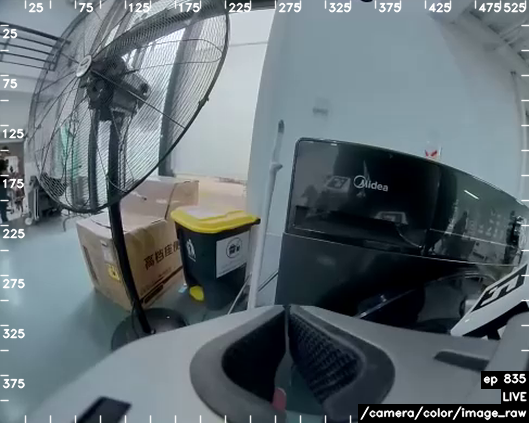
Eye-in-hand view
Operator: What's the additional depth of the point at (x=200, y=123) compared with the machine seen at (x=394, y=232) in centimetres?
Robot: approx. 121 cm
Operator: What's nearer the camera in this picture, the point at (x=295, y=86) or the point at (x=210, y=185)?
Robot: the point at (x=295, y=86)
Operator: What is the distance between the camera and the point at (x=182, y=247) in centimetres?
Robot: approx. 94 cm
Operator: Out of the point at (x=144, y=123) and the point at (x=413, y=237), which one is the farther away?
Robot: the point at (x=144, y=123)
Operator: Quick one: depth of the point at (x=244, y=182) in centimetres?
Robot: approx. 140 cm
